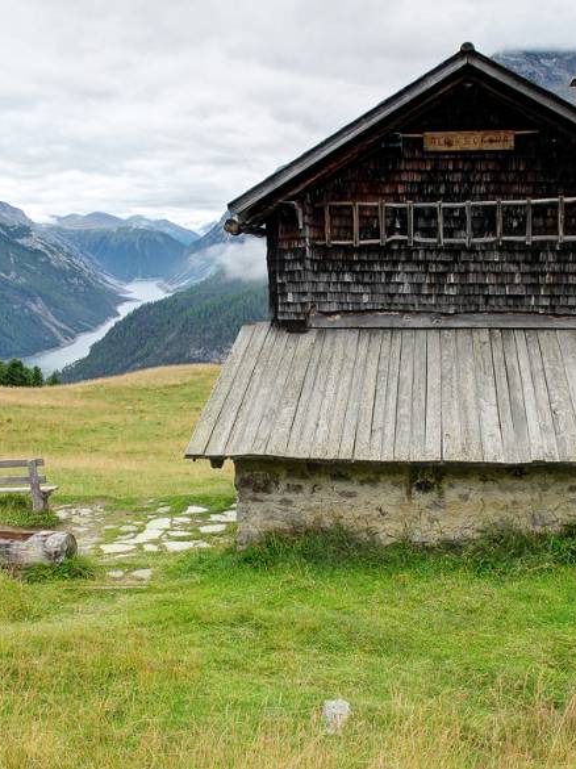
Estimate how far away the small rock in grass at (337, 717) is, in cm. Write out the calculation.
Endpoints: (336, 698), (336, 732)
Real size ≈ 28.1 cm
Size in pixels = 732 - 698 = 34 px
Focal length ≈ 820 px
Distance from the camera = focal length · real size / size in pixels = 820 · 28.1 / 34 = 677.7 cm
